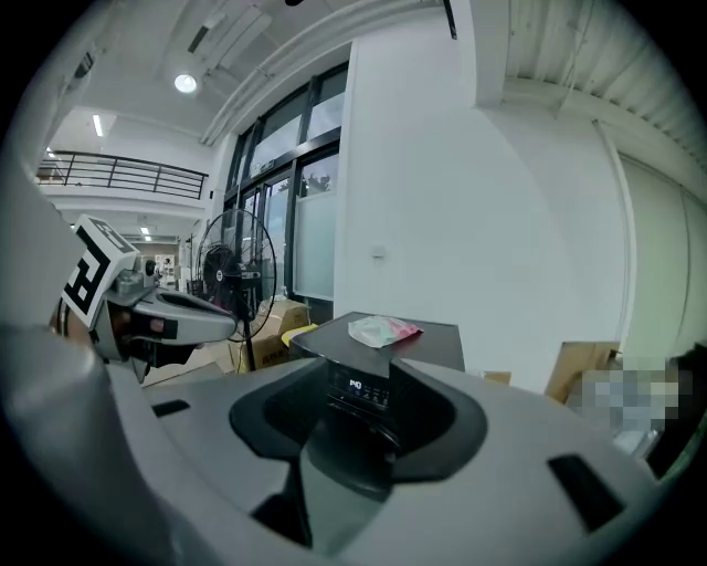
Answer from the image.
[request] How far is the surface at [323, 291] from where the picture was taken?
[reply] ~1832 mm
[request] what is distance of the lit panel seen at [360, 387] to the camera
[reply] ~413 mm
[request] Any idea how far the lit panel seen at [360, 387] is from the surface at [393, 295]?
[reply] ~795 mm
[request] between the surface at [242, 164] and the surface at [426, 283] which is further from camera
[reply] the surface at [242, 164]
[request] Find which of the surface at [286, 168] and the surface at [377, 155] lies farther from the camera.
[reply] the surface at [286, 168]
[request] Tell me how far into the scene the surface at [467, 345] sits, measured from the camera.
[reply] ~911 mm
